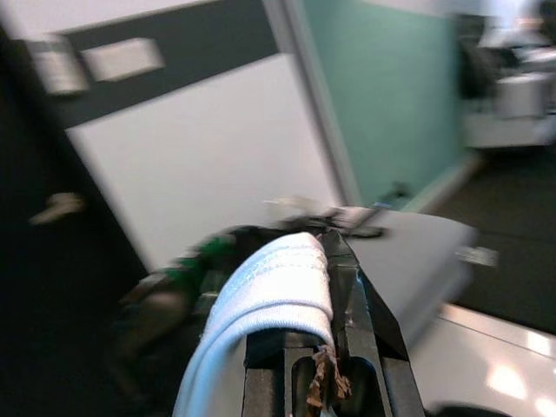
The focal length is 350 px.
Depth estimate for pixel (x=39, y=205), please. (in cm)
93.5 cm
Is pixel (x=282, y=18) set back farther from the camera than pixel (x=81, y=135)? (yes/no)
yes
What depth does the camera see pixel (x=539, y=392) at? (in cm)
86.7 cm
